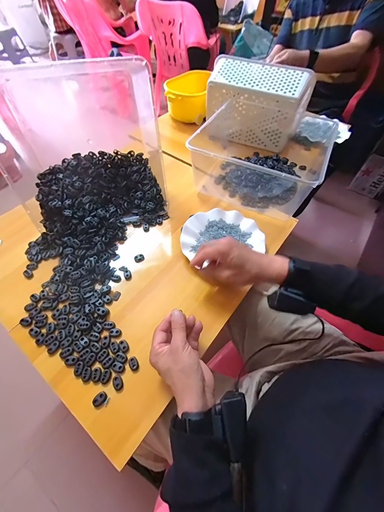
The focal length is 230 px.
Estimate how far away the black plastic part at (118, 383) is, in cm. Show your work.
Endpoints: (115, 375), (119, 391)
Actual span: about 2.6 cm
Span in the image = sqrt((119 - 115)^2 + (391 - 375)^2) = 16 px
Distance = focal length * actual span / span in the image = 230 * 2.6 / 16 = 37.4 cm
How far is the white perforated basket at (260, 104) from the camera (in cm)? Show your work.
Endpoints: (206, 86), (305, 111)
Actual span: about 31.7 cm
Span in the image = sqrt((305 - 206)^2 + (111 - 86)^2) = 102 px
Distance = focal length * actual span / span in the image = 230 * 31.7 / 102 = 71.5 cm
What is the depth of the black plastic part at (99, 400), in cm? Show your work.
Endpoints: (106, 393), (93, 406)
Actual span: about 2.8 cm
Span in the image = sqrt((106 - 93)^2 + (406 - 393)^2) = 18 px
Distance = focal length * actual span / span in the image = 230 * 2.8 / 18 = 35.8 cm
